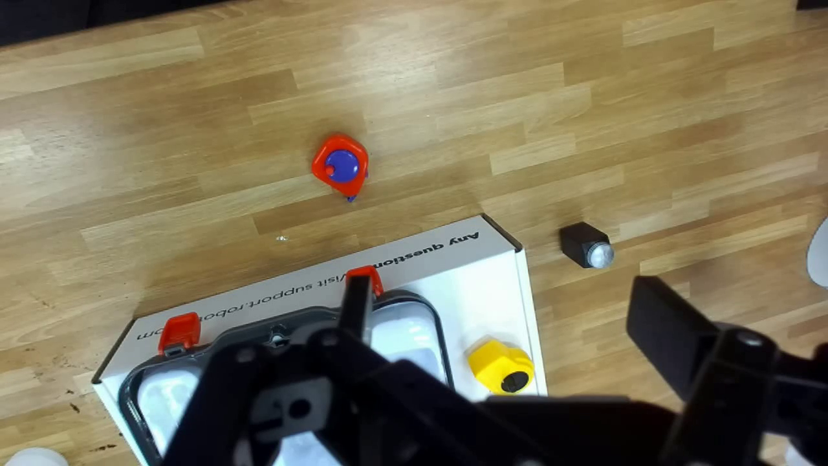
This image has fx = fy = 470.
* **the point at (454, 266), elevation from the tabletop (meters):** 0.11
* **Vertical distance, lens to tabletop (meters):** 0.51
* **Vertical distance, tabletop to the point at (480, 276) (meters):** 0.12
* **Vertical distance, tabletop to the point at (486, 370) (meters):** 0.13
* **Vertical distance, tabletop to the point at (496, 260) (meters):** 0.12
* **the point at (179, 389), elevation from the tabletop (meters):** 0.14
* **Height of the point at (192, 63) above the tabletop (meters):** 0.00
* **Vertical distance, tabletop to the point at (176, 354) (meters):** 0.14
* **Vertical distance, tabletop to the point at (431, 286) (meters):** 0.12
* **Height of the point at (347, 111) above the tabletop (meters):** 0.00
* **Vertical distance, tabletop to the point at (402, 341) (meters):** 0.17
